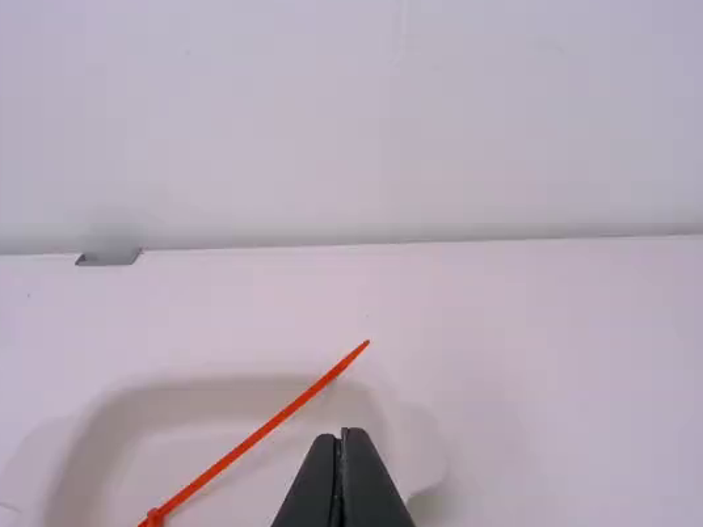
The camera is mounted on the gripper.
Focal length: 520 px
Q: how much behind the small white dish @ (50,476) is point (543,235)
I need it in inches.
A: 13.3 inches
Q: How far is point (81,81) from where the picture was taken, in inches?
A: 19.7 inches
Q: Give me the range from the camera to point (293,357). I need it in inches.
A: 16.3 inches
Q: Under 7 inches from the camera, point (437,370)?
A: no
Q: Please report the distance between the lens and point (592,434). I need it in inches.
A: 13.6 inches
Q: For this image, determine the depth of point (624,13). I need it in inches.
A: 19.4 inches
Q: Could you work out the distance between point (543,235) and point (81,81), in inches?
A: 20.6 inches
